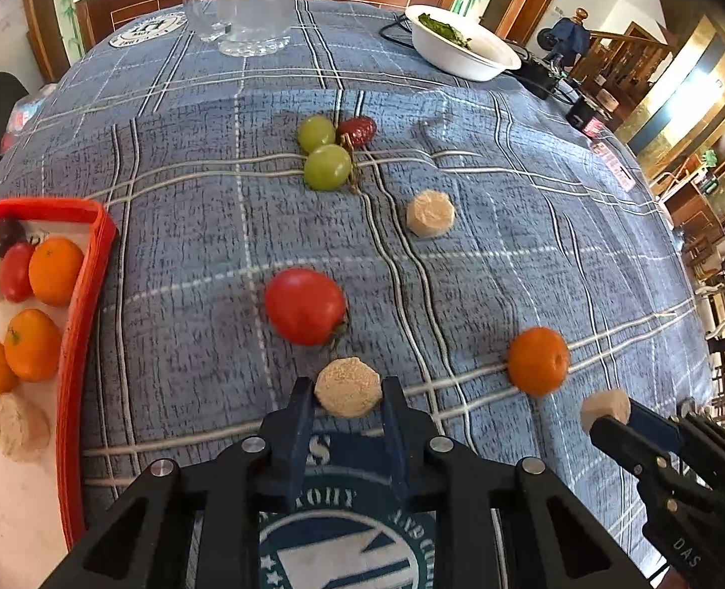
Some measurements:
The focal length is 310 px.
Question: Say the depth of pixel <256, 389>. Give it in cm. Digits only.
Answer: 12.1

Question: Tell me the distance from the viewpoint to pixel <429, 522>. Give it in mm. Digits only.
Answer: 113

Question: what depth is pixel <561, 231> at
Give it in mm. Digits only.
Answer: 205

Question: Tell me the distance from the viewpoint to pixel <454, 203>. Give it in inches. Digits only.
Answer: 7.4

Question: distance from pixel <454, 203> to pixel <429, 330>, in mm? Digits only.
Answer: 90

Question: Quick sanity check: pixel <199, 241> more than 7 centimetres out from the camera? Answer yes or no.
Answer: Yes

